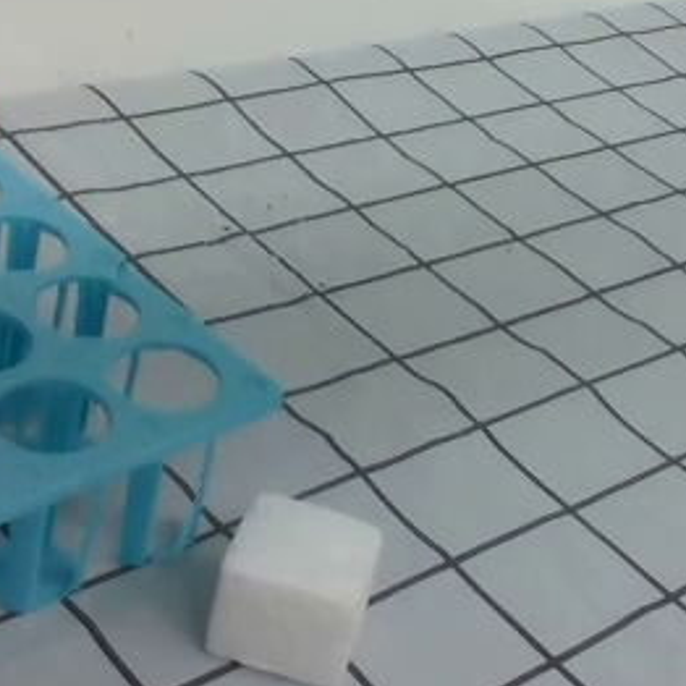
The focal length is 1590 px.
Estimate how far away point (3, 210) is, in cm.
44.5
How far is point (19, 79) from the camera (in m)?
0.634
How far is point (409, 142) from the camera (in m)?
0.699
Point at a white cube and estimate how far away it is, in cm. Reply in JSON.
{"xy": [297, 569], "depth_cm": 38.5}
